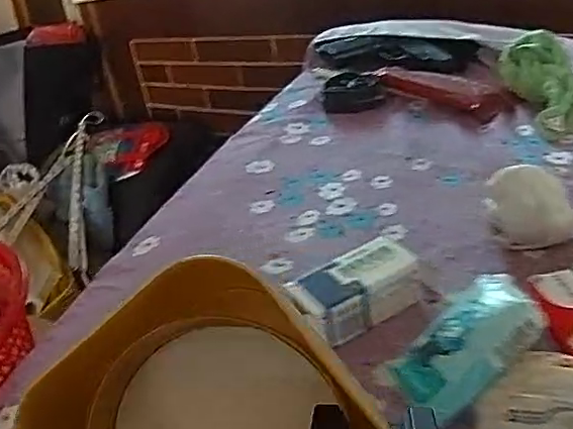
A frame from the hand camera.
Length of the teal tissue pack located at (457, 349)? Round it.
Estimated 8 cm.
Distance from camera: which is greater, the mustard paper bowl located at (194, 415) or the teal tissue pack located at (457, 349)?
It's the teal tissue pack.
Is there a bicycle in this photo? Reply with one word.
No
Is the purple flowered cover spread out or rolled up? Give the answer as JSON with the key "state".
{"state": "spread out"}
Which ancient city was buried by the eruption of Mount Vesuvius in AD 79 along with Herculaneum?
Pompeii was buried along with Herculaneum in that eruption.
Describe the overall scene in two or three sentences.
A bed with a purple flowered cover has a mix of small items on it, including a blue and white carton, a teal packet, a white wad and some green plastic. A mustard-coloured container with a pale round base is close to the camera. More belongings are piled to the left of the bed, near a brown wall with a brick pattern.
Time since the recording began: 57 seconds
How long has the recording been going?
The recording has been going for 57 seconds.
